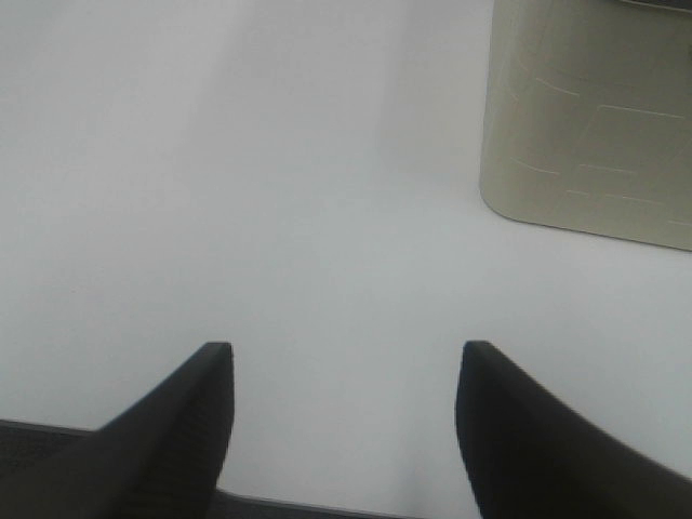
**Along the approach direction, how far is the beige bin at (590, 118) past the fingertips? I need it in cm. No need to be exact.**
21 centimeters

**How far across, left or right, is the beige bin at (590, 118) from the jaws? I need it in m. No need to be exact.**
right by 0.14 meters

